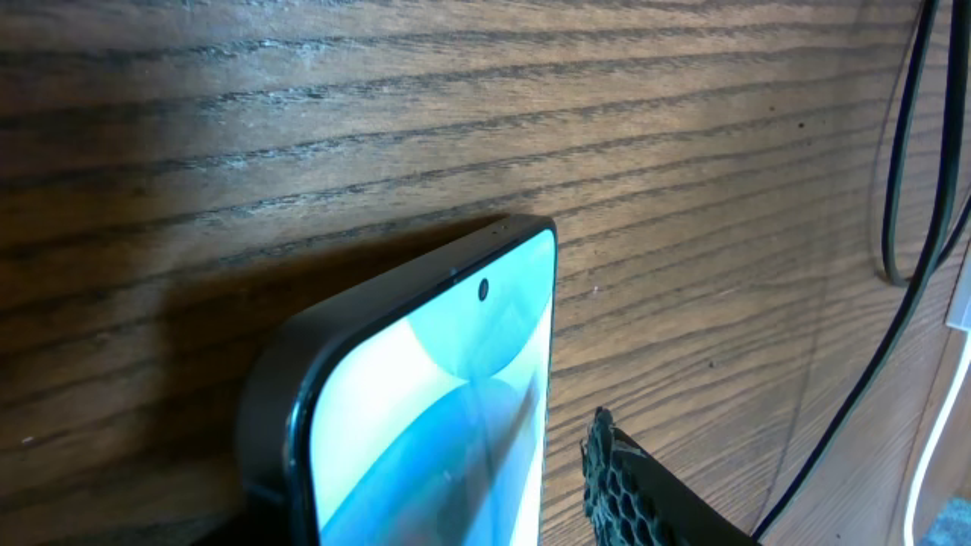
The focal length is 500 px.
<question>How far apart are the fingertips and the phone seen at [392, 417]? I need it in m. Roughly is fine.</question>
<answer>0.04</answer>
